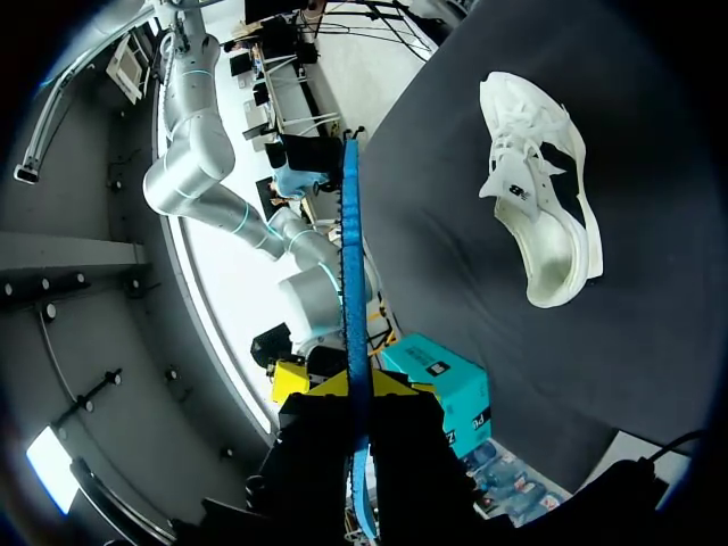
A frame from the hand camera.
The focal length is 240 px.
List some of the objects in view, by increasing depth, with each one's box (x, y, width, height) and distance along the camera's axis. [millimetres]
white sneaker: [479, 72, 124, 236]; 212 mm
teal cardboard box: [382, 334, 109, 124]; 513 mm
white desk: [251, 47, 89, 88]; 2989 mm

